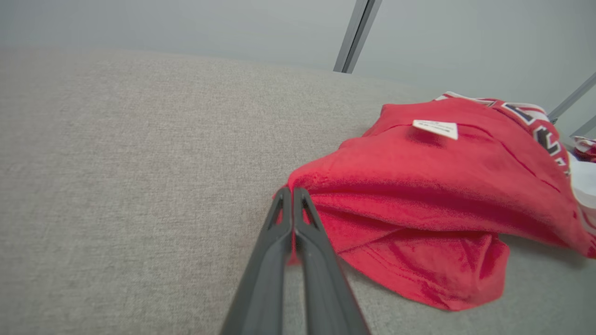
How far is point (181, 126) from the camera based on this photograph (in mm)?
198

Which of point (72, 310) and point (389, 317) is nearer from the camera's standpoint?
point (72, 310)

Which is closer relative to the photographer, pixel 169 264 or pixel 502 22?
pixel 169 264

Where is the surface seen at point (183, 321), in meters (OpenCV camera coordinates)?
(-0.059, 0.074, 0.113)

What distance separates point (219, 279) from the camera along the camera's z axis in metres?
0.128

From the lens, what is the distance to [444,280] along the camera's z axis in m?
0.142

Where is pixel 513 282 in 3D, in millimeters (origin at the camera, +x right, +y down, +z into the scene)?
(171, 86, 173)

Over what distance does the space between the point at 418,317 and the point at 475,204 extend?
0.260ft

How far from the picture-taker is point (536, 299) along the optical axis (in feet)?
0.560

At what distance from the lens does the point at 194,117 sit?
20.9 cm

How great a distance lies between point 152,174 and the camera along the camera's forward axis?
0.161 metres

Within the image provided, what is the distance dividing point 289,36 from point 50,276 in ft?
2.071

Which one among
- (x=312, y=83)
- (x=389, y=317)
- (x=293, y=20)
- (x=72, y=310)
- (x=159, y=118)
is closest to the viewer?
(x=72, y=310)

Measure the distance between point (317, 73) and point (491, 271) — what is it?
12.35 inches

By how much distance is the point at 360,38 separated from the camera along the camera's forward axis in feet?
2.031

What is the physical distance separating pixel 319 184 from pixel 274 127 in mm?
126

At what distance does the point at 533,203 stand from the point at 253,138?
0.204 meters

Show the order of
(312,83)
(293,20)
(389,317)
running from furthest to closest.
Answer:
(293,20) → (312,83) → (389,317)

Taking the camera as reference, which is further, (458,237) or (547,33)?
(547,33)

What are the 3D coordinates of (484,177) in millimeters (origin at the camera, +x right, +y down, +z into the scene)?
(106, 1, 128)

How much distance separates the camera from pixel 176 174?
0.165m

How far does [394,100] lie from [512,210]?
0.760ft

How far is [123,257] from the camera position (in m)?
0.123
